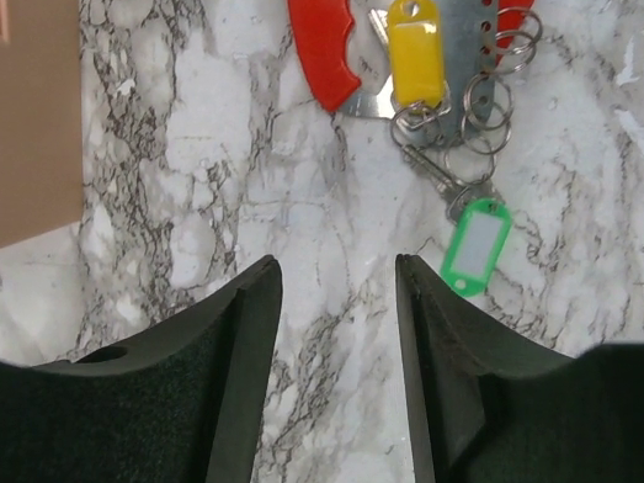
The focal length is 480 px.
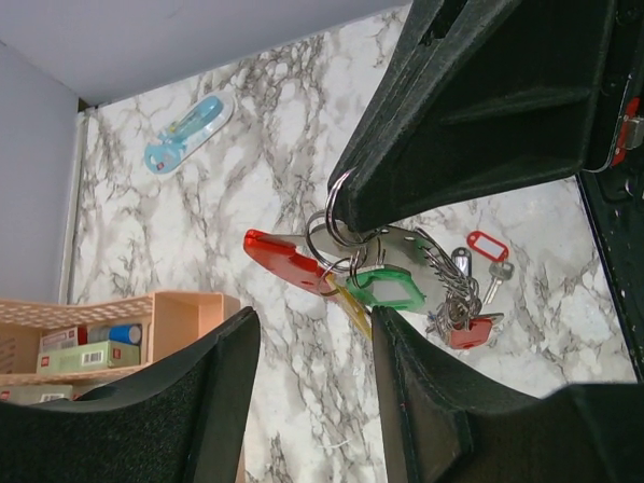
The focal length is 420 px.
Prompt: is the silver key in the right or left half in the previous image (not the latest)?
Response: right

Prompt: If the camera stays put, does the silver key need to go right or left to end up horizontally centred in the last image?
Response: left

